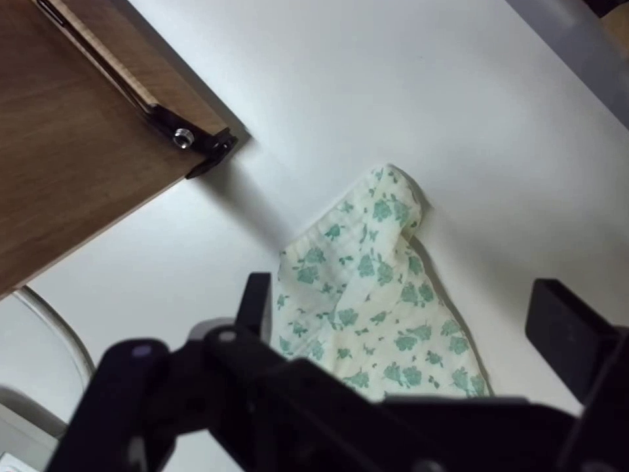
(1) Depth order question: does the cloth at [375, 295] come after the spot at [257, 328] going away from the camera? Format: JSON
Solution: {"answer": true}
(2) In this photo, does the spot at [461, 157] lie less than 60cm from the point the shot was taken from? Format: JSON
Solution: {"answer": true}
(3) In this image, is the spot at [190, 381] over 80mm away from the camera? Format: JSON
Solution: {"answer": true}
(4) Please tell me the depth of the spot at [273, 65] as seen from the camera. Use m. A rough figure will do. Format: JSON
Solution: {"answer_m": 0.31}
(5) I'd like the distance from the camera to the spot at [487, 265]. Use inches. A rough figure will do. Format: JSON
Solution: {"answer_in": 13}
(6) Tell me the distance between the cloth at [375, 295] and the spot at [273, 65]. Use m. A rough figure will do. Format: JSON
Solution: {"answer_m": 0.16}
